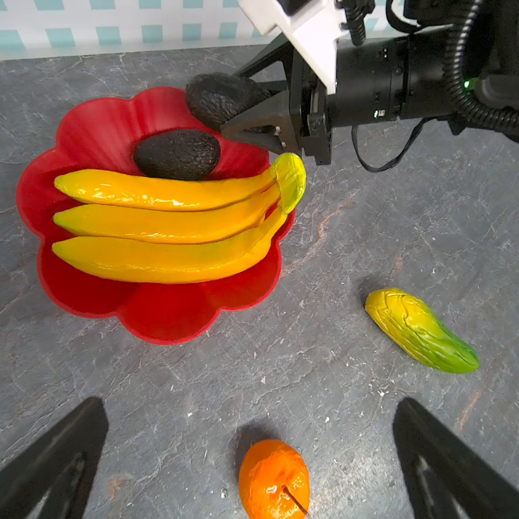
Left or right: which direction should I push the red flower-shaped fruit bowl at (167, 314) to widen its gap from the photo's centre line?
a: left
b: right
Answer:
a
If a banner gradually covered the image from the bottom up, which of the black avocado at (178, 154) or the yellow-green fruit at (403, 316) would be hidden first?
a: the yellow-green fruit
b: the black avocado
Answer:
a
A graduated filter darkens the photo progressively toward its top edge. Which of the black avocado or the yellow-green fruit at (403, 316) gets darkened more?
a: the yellow-green fruit
b: the black avocado
Answer:
b
To tow the yellow-green fruit at (403, 316) farther from the black avocado, which way should the robot drag it, left or right?
a: right
b: left
Answer:
a
For someone standing across from the camera and looking straight back at it, is the yellow-green fruit at (403, 316) to the left or right of the small orange at (273, 485)?
a: right
b: left
Answer:
b
If the arm slides the black avocado to the left in the image, does that move it toward or away from the small orange at (273, 485)?
a: toward
b: away from
Answer:
b
